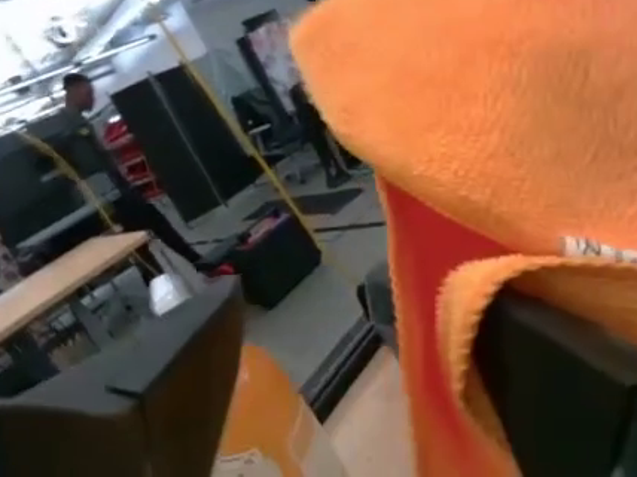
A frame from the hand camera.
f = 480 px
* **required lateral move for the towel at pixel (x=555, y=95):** right
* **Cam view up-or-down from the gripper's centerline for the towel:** up
